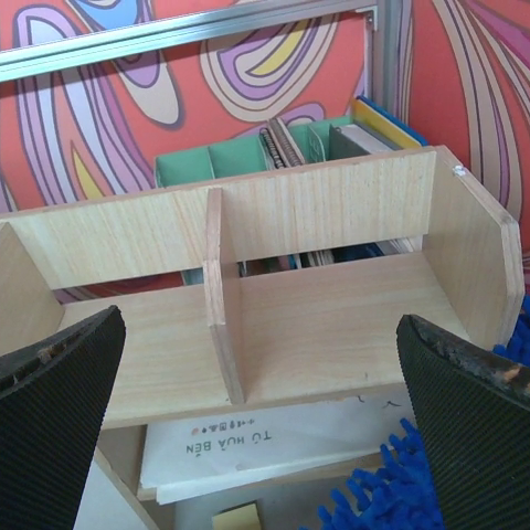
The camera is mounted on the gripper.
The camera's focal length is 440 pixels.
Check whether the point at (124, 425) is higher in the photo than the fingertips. no
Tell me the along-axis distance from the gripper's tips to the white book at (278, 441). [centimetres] approximately 5.9 centimetres
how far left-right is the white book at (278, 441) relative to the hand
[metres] right 0.014 metres
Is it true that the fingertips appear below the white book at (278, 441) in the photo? no
